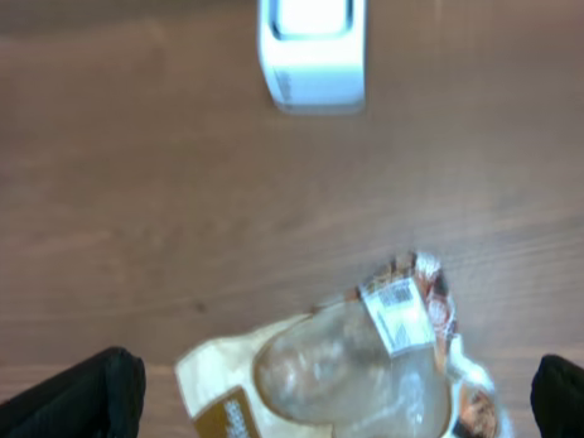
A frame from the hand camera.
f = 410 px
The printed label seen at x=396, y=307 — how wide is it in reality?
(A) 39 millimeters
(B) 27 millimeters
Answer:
A
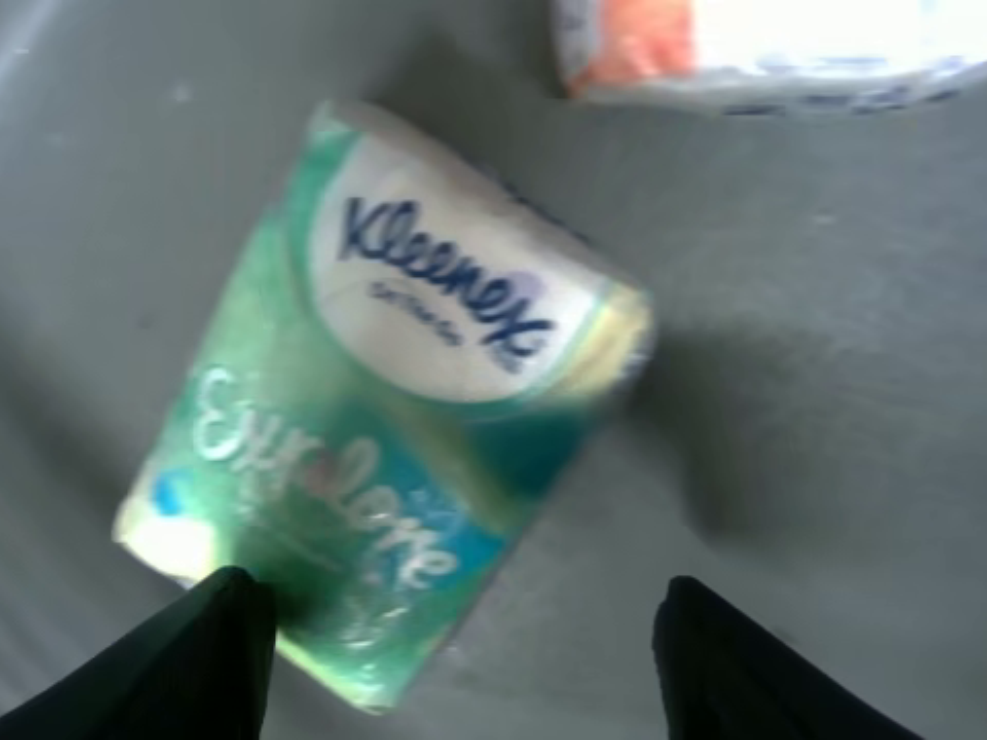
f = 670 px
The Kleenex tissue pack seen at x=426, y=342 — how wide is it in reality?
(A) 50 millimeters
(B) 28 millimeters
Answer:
A
